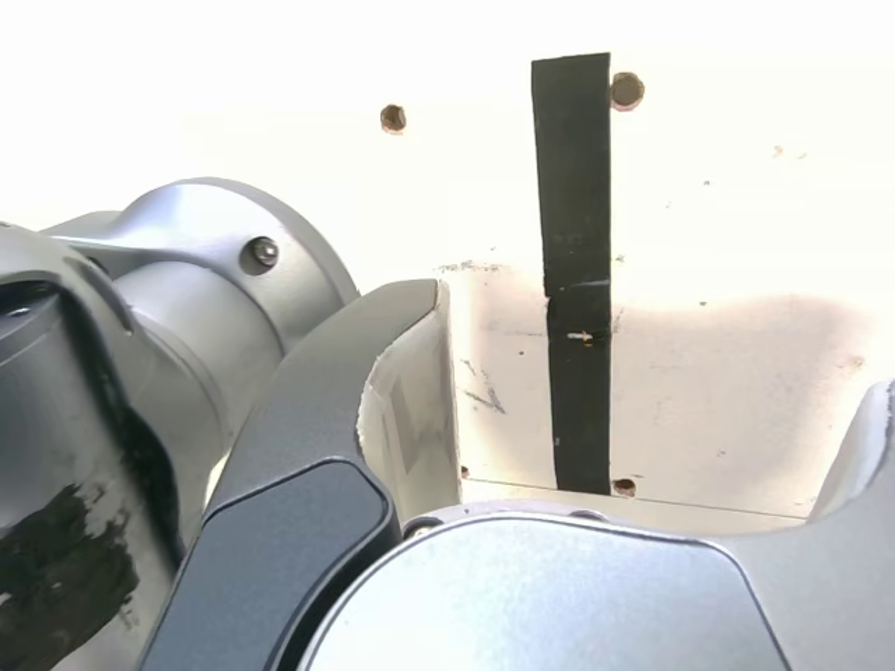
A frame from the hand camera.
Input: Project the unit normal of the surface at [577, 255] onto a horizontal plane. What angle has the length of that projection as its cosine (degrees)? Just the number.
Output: 90
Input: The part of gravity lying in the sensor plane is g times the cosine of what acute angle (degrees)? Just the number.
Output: 56
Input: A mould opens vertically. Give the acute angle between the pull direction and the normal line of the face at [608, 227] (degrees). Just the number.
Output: 0
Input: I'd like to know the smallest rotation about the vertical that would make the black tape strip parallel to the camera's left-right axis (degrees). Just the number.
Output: 82
